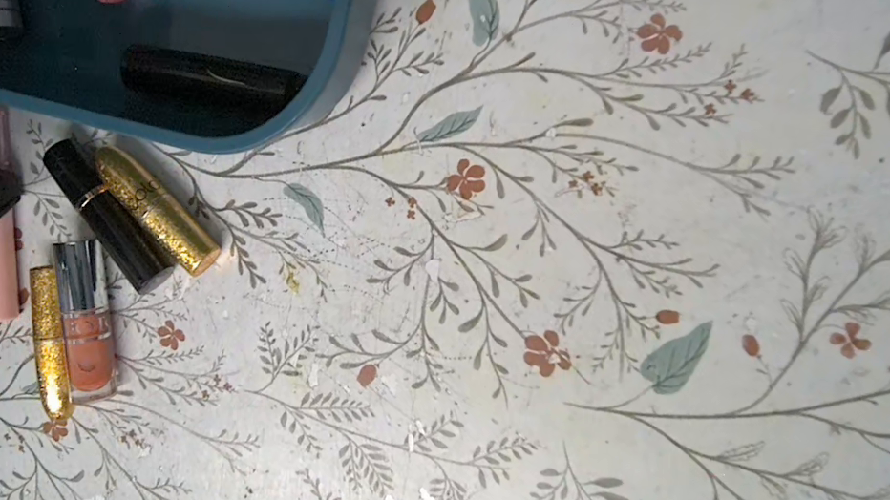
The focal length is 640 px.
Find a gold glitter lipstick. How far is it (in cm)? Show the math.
Position in the image: (161, 212)
Endpoints: (96, 145), (210, 266)
Span in the image = √((210 - 96)² + (266 - 145)²) = 166 px
True span ≈ 7.6 cm
Distance = focal length × true span / span in the image = 640 × 7.6 / 166 = 29.3 cm
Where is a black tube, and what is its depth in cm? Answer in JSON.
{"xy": [205, 71], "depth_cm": 27.8}
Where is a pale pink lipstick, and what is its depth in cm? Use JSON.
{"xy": [1, 279], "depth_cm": 32.8}
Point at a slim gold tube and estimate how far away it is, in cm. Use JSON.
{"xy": [50, 345], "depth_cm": 31.8}
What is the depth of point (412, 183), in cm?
28.1
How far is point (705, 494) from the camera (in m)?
0.26
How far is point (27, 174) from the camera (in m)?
0.33
